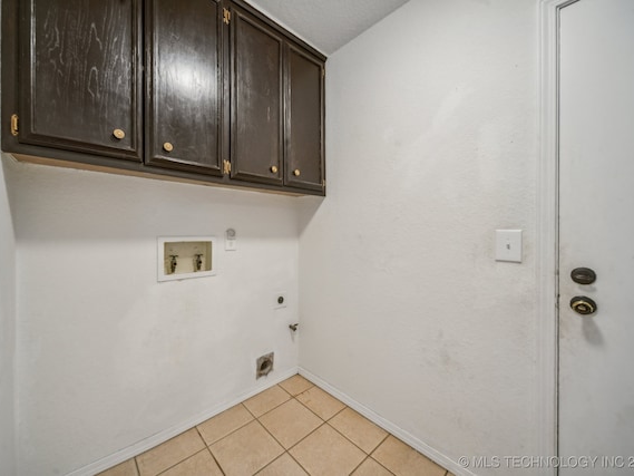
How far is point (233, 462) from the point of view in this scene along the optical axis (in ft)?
3.82

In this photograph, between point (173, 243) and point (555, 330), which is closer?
point (555, 330)

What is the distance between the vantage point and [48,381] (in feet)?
3.17

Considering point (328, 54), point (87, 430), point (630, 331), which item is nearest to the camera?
point (630, 331)

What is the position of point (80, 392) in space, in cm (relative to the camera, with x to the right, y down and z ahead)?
(-111, 72, 104)

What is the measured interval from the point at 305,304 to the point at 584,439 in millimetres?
1472

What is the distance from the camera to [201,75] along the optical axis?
1098 mm

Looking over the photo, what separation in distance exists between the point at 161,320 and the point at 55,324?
412 mm

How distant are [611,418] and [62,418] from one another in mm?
2193

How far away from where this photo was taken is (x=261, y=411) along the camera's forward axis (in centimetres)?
151

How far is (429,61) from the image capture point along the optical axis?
126 cm

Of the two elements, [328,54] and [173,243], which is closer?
[173,243]

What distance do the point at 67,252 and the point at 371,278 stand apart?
1558 mm

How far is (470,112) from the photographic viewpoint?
3.72 feet

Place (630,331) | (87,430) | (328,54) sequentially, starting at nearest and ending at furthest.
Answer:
(630,331) < (87,430) < (328,54)

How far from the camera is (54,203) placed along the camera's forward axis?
0.97 m

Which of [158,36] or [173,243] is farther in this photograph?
[173,243]

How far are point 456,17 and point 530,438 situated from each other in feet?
6.19

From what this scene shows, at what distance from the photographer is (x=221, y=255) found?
150 cm

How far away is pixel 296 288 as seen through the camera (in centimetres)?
196

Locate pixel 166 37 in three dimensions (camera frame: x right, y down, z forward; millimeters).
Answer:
(-661, -874, 993)

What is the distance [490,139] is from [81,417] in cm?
226

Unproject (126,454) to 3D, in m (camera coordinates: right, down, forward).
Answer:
(-0.97, 1.09, 1.14)
